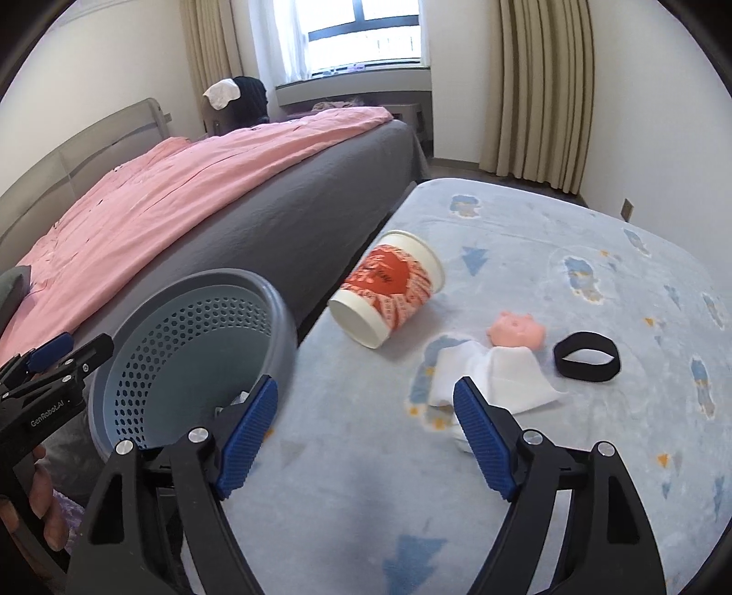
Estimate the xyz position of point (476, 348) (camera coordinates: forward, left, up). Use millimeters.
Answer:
(205, -85, -33)

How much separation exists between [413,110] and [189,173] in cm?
182.1

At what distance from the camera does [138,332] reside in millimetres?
283

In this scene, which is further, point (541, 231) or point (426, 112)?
point (426, 112)

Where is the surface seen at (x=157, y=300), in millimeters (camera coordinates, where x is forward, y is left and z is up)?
(299, 278, 9)

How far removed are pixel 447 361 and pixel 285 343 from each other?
13.0cm

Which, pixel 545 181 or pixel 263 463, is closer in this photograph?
pixel 263 463

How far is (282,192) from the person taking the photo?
1.641ft

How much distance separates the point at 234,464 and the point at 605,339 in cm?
25.5

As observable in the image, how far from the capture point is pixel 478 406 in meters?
0.090

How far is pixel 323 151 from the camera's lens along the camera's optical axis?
2.050ft

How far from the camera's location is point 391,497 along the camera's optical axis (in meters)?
0.148

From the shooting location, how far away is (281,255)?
50.3 centimetres

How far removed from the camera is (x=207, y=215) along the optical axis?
0.399m

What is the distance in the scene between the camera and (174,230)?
0.355 meters

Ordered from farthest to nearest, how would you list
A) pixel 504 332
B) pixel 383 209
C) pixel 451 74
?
pixel 451 74, pixel 383 209, pixel 504 332
